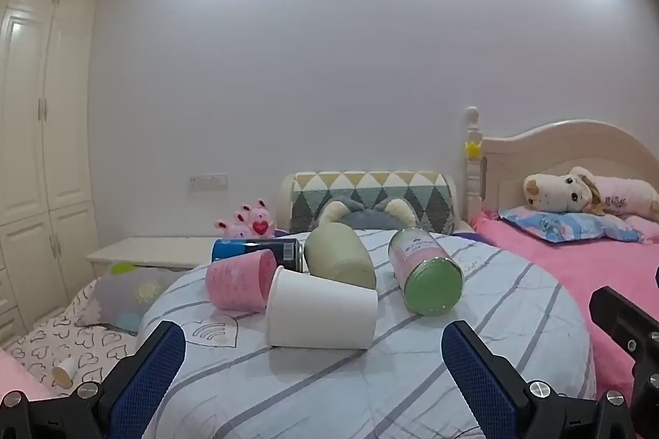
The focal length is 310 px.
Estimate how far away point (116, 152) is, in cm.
161.4
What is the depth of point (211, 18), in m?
1.312
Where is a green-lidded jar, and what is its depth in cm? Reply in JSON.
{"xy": [429, 278], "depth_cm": 30.0}
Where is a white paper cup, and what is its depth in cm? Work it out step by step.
Location: (311, 312)
Edge pixels: (268, 304), (375, 324)
Size in the image = sqrt((375 - 268)**2 + (324 - 304)**2) = 109 px
Real size ~ 8.7 cm
Distance = focal length * real size / size in the image = 310 * 8.7 / 109 = 24.7 cm
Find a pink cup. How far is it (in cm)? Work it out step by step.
Location: (237, 283)
Edge pixels: (238, 309), (242, 254)
Size in the image = sqrt((242 - 238)**2 + (309 - 254)**2) = 55 px
Real size ~ 5.9 cm
Distance = focal length * real size / size in the image = 310 * 5.9 / 55 = 33.3 cm
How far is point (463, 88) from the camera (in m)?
1.209
